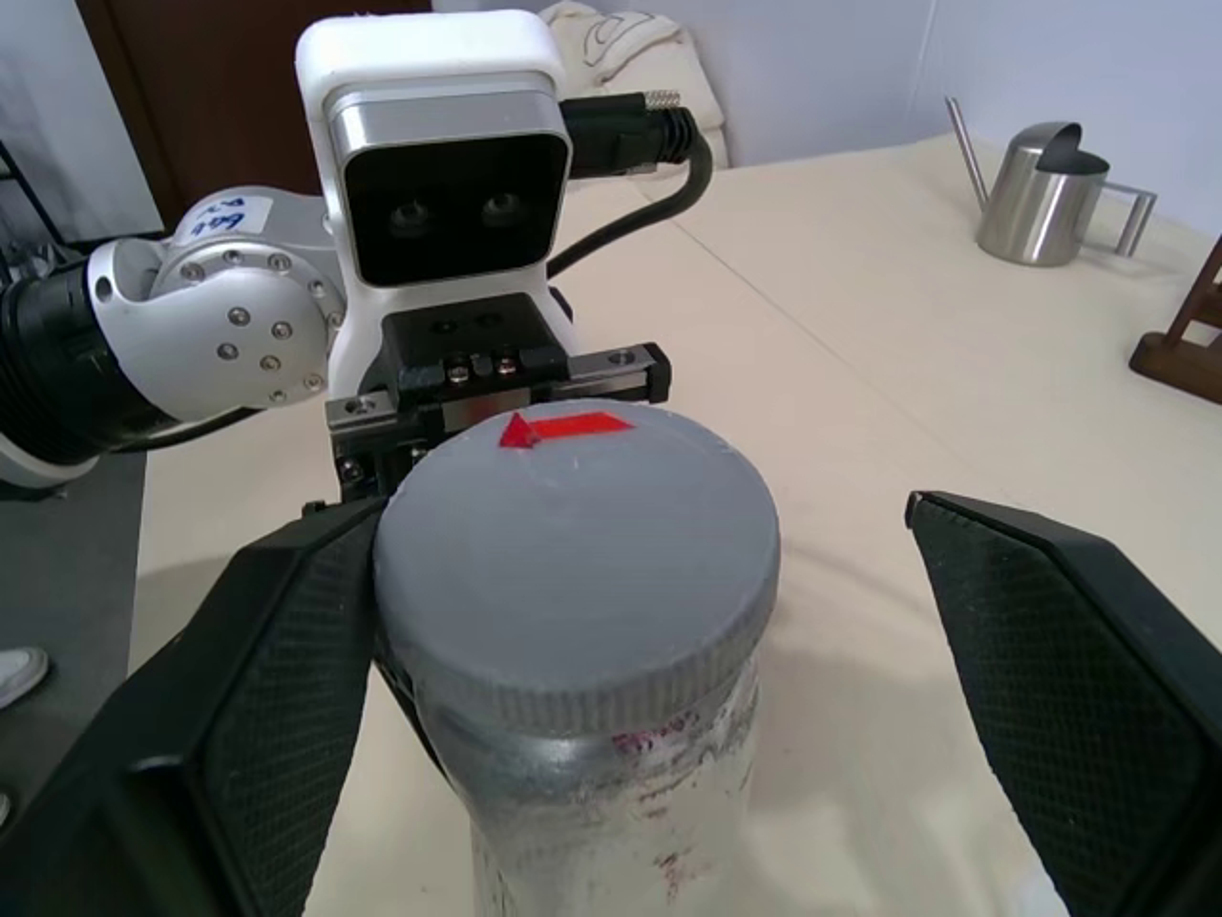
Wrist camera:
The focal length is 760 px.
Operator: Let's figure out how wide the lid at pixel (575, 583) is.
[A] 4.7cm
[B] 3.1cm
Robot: A
